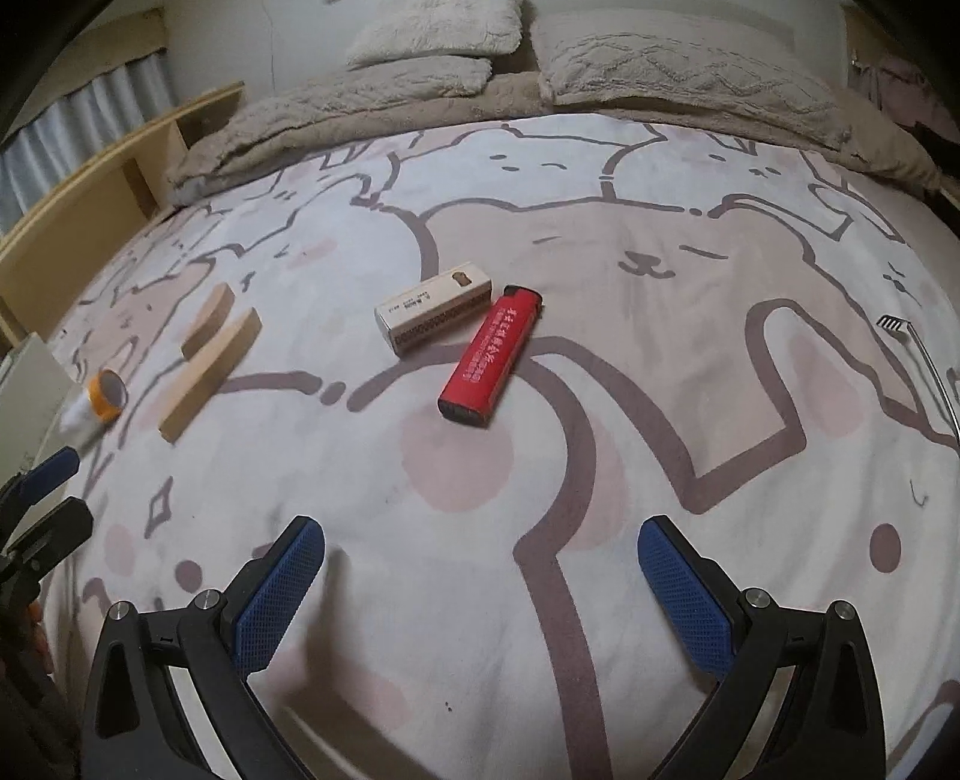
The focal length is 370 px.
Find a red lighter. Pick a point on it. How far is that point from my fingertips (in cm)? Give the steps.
Where the fingertips would meet: pixel (486, 514), depth ≈ 12.9 cm
Red lighter: pixel (468, 399), depth ≈ 13.7 cm
Forward = object depth - fingertip depth = 13.7 - 12.9 = 0.8 cm
Right of the fingertips ≈ -0.7 cm
Down from the fingertips ≈ -4.1 cm
Total distance = √(forward² + right² + down²) = √(0.8² + (-0.7)² + (-4.1)²) = 4.2 cm
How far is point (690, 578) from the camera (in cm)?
7.2
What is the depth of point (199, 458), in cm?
15.0
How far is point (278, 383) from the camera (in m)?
0.172
